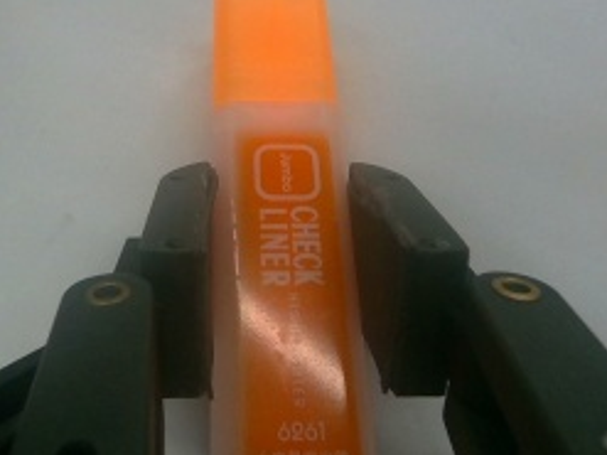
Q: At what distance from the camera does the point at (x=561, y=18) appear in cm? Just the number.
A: 15.3
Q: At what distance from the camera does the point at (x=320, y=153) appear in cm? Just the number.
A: 8.8
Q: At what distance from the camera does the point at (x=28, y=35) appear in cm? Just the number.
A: 13.2
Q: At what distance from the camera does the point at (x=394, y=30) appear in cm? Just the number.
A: 14.5
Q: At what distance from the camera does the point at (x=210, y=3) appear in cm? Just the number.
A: 14.3
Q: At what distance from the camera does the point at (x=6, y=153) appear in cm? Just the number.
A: 11.5
